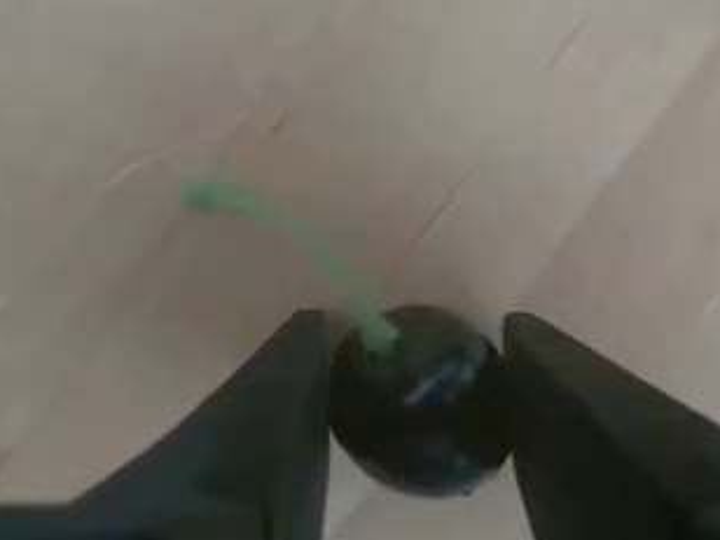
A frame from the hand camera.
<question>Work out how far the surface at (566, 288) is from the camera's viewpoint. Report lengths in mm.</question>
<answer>That's 114 millimetres.</answer>
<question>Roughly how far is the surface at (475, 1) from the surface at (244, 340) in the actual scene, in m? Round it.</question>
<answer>Roughly 0.06 metres in a straight line.</answer>
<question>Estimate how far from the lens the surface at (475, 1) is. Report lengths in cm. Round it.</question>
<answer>Its depth is about 10 centimetres.</answer>
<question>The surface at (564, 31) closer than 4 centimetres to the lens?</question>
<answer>no</answer>
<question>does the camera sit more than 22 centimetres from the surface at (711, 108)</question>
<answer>no</answer>
